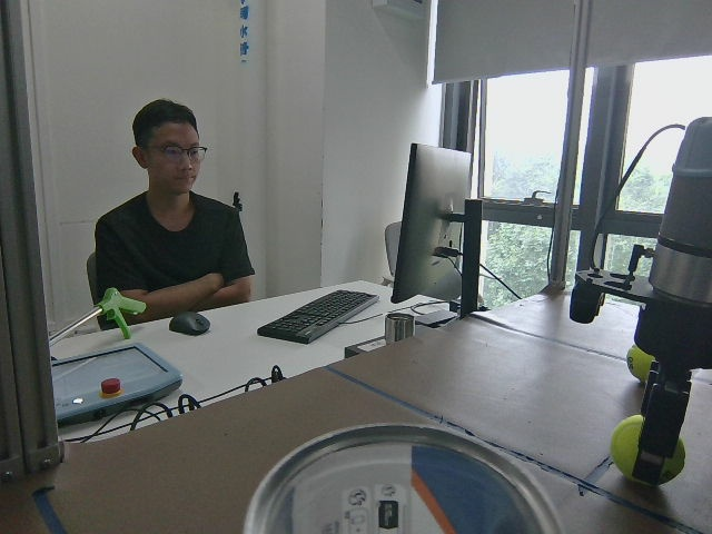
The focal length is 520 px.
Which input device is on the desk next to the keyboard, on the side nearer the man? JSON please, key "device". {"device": "mouse"}
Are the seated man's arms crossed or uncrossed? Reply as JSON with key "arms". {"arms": "crossed"}
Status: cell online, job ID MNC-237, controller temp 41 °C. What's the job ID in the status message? The job ID is MNC-237.
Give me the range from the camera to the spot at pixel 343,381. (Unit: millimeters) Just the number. 751
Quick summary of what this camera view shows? A man in glasses and a black T-shirt sits at a white desk with a computer, while a robot gripper is positioned at a tennis ball on a brown work surface in the foreground.
